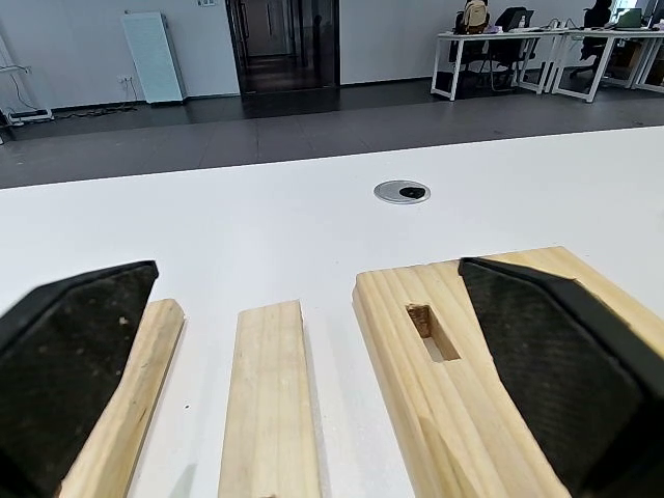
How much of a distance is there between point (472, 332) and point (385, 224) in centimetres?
17.0

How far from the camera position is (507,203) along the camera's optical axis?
0.343 meters

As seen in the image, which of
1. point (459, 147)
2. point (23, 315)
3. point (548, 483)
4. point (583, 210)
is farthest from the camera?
point (459, 147)

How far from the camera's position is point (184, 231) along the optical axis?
1.059ft

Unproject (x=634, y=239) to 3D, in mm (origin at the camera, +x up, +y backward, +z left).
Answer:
(18, -277, -273)

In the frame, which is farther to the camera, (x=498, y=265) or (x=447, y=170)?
(x=447, y=170)

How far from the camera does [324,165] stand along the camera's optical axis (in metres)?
0.466

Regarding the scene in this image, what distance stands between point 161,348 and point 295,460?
10.0 centimetres

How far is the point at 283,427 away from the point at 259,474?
1.9 centimetres

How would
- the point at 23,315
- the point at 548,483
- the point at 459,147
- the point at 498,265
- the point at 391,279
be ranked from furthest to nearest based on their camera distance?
the point at 459,147 → the point at 391,279 → the point at 548,483 → the point at 498,265 → the point at 23,315

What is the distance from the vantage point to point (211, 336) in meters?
0.201

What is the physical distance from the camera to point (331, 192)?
38.7 centimetres

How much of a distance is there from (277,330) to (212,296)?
81 mm

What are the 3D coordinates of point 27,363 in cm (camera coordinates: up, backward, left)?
(-1.8, -5.3, 5.1)

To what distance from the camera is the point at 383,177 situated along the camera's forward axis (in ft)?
1.370

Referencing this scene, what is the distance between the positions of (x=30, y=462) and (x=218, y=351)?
14.2cm

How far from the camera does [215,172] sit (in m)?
0.455

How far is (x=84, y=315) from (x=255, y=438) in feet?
0.302

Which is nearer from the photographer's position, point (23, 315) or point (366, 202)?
point (23, 315)

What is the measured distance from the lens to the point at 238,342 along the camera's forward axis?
17.3cm

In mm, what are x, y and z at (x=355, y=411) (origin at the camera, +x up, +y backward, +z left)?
(-76, -157, -14)

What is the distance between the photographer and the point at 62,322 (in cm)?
6.2

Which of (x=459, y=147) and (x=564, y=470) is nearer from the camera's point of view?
(x=564, y=470)
